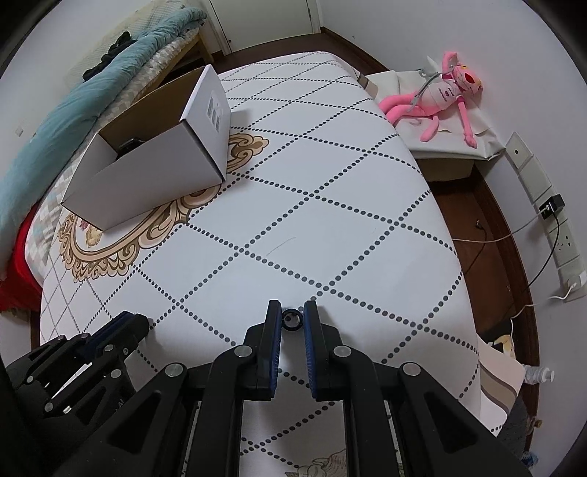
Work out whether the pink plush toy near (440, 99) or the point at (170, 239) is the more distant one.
pink plush toy near (440, 99)
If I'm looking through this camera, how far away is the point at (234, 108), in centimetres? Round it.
23
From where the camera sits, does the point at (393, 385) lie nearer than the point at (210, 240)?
Yes
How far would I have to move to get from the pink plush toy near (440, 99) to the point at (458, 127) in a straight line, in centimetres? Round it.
9
